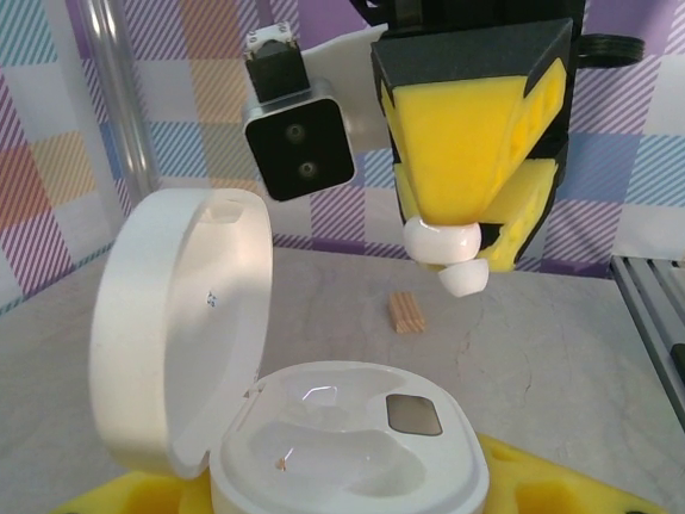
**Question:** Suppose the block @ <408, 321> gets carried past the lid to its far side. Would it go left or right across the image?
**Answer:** left

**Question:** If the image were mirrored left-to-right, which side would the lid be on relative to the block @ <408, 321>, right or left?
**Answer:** right

